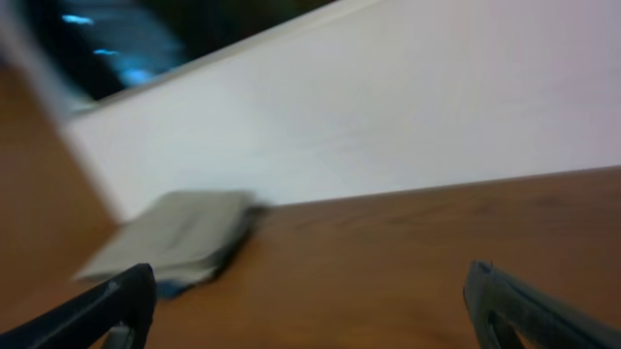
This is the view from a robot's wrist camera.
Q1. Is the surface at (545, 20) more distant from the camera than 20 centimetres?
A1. Yes.

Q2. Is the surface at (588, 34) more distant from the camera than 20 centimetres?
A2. Yes.

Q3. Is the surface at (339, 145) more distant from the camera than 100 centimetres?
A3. No.

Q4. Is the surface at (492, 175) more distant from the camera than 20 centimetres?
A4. Yes.

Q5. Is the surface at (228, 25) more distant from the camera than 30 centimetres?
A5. Yes.

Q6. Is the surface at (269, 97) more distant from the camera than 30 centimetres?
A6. Yes.

